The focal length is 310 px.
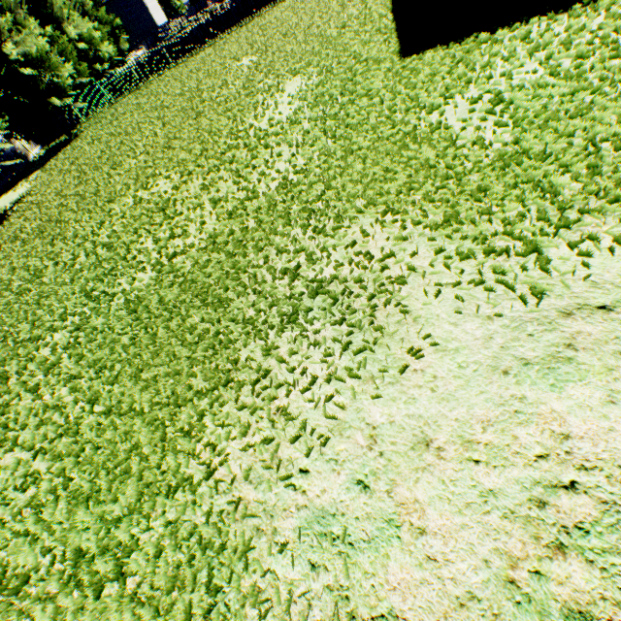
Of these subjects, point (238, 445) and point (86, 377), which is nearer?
point (238, 445)

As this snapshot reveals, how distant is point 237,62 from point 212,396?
49.5 feet

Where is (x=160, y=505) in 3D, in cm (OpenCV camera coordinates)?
(-122, 158, 252)

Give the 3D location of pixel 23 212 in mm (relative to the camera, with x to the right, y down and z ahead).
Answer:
(-10244, -3484, 11094)

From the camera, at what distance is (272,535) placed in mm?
2146

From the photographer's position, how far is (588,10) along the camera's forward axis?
4.66 m

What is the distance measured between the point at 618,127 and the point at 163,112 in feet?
47.0

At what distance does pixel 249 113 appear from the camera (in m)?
7.95

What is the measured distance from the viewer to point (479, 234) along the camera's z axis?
2.97 meters

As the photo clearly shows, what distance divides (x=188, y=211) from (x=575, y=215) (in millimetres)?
5645

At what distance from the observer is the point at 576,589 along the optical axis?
59.4 inches

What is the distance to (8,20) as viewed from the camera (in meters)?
16.0

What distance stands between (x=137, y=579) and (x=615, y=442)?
3.32 meters

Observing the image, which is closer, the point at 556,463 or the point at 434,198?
the point at 556,463

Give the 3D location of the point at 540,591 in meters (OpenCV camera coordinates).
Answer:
(1.15, 1.40, 1.55)

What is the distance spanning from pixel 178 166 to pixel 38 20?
28572 millimetres

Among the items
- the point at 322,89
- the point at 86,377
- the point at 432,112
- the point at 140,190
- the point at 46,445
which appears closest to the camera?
the point at 46,445

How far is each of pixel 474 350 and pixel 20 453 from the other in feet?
16.4

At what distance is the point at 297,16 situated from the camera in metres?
13.7

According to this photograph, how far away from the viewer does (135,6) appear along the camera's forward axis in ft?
143

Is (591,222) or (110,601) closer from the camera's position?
(110,601)

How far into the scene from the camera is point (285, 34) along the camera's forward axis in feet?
40.4

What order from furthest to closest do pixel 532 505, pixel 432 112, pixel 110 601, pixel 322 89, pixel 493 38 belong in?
pixel 322 89 > pixel 493 38 > pixel 432 112 > pixel 110 601 > pixel 532 505
